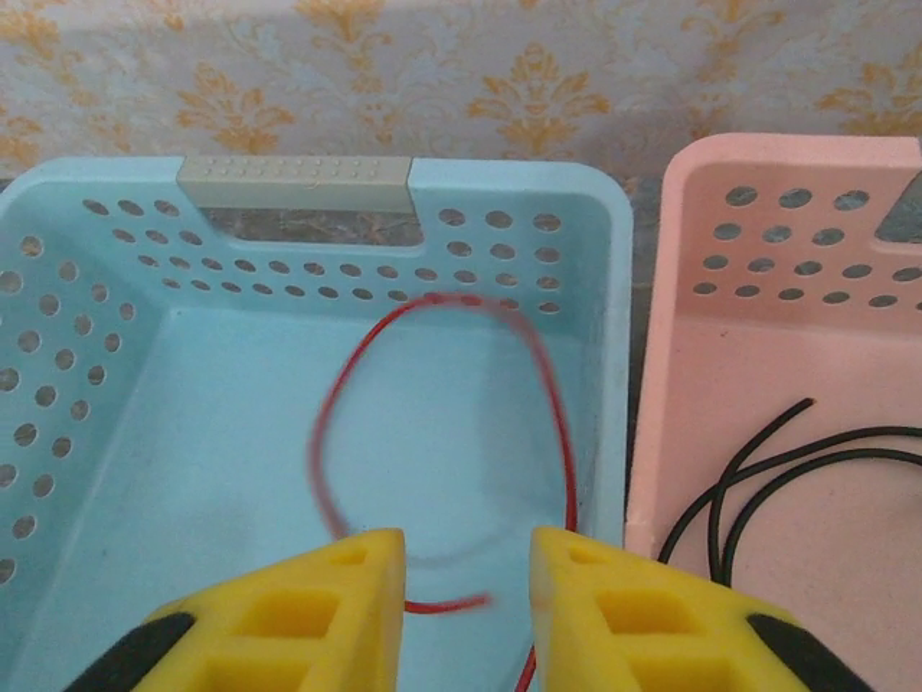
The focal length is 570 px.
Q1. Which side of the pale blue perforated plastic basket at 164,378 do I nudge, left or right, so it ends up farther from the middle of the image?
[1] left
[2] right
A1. [2]

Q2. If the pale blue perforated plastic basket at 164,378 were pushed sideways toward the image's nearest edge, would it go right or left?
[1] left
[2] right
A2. [1]

